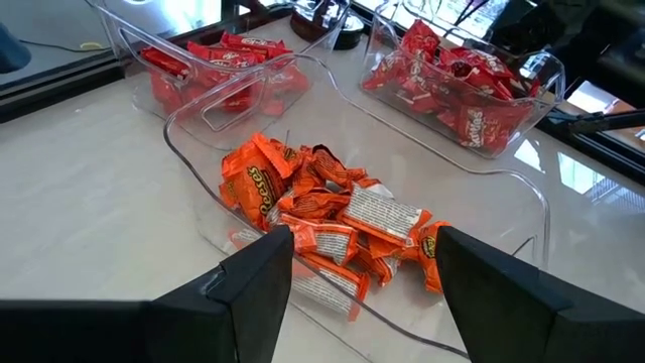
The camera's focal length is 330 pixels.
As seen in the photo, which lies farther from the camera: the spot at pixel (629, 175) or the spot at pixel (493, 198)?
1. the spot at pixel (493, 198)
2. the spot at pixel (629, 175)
2
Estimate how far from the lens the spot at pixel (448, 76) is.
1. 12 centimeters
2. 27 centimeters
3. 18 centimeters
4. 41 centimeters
4
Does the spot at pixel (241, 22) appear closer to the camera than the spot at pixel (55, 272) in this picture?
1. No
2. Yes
1
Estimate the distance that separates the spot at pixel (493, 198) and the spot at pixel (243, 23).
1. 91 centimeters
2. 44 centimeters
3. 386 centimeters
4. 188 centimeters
2
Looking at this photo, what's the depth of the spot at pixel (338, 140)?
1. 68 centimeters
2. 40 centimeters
2
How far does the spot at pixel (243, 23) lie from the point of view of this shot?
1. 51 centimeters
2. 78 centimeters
1
